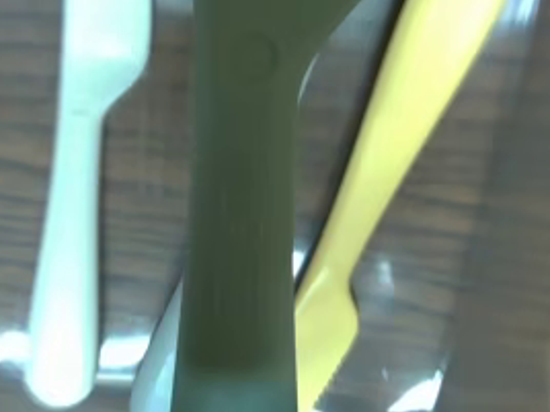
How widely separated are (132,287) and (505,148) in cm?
11.3

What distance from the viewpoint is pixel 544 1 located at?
17.3 centimetres

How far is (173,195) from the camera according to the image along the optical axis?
7.34 inches

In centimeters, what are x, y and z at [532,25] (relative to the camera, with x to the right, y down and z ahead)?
(6.5, -4.6, 17.5)

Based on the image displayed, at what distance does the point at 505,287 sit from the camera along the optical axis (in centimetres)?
20.4

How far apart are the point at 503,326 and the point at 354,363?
0.047 meters

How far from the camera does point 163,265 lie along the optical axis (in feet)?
0.634

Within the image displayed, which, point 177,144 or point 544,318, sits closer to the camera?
point 177,144

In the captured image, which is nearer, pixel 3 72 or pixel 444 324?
pixel 3 72

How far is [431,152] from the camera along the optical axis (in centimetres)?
18.6

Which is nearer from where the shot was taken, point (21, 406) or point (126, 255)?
point (126, 255)

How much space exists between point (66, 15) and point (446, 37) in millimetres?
93

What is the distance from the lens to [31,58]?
172mm

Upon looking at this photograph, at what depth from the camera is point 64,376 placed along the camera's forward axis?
201mm

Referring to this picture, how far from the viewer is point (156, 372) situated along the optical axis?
0.198 metres

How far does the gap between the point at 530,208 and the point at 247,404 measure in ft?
0.438

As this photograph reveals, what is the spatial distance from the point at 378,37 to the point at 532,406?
132 mm

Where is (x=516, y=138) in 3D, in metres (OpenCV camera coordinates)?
(0.065, -0.018, 0.186)

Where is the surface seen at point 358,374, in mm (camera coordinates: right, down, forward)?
(26, 53, 213)

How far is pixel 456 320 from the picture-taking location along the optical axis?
0.207m

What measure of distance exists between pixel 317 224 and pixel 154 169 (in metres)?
0.048
